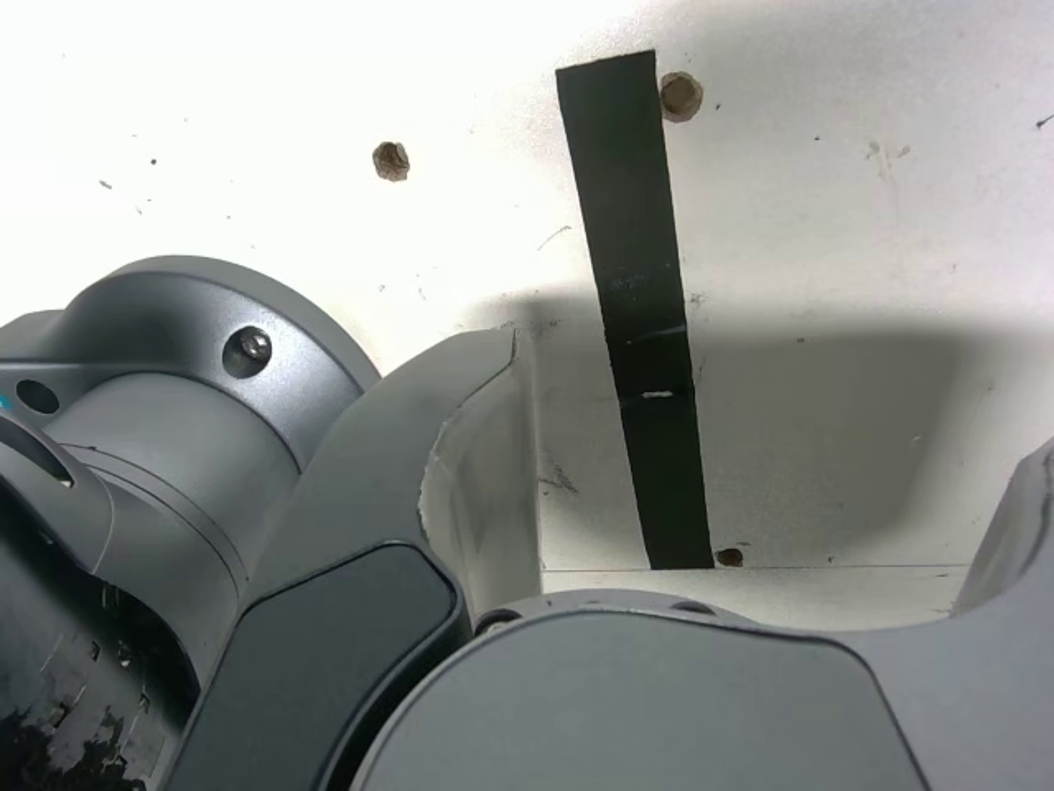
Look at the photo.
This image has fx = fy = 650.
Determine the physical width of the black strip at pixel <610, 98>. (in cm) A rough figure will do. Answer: ~2 centimeters.
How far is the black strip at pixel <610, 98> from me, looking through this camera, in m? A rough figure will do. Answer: ~0.13 meters.
